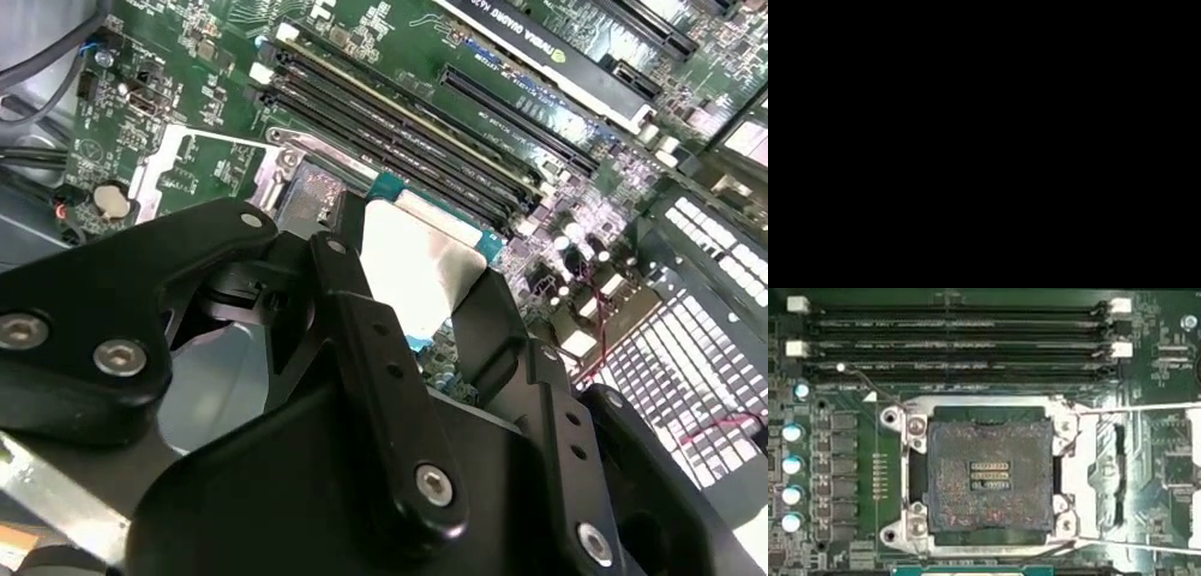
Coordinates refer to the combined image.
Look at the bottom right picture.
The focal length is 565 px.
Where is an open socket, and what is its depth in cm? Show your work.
Location: (987, 475)
Endpoints: (902, 475), (1086, 475)
Size in pixels = 1086 - 902 = 184 px
Real size: about 8.6 cm
Depth = focal length * real size / size in pixels = 565 * 8.6 / 184 = 26.4 cm
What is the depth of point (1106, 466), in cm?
27.1
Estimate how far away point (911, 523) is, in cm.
26.0
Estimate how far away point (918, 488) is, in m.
0.265
